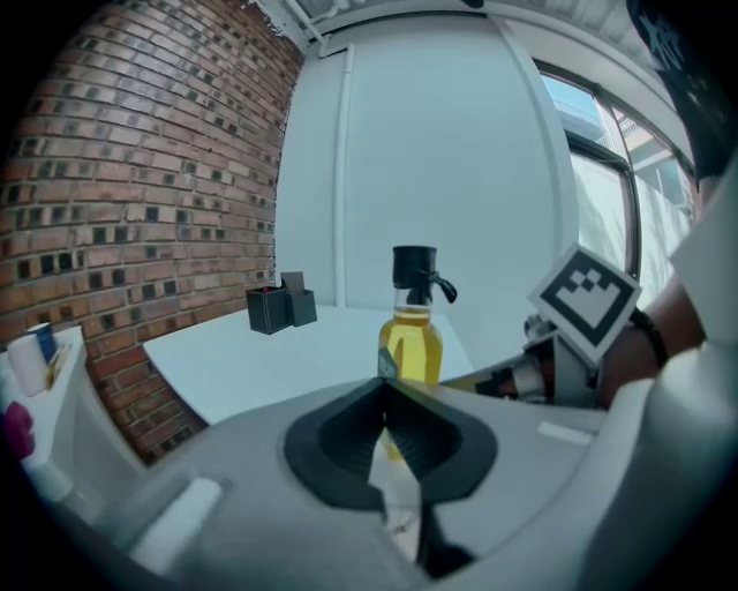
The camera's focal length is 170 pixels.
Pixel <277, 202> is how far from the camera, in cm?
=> 75.1 centimetres, roughly.
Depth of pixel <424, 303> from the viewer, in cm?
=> 12.0 centimetres or so.
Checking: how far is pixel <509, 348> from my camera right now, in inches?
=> Around 22.8 inches.
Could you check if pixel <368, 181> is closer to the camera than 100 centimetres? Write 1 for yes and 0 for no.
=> 1
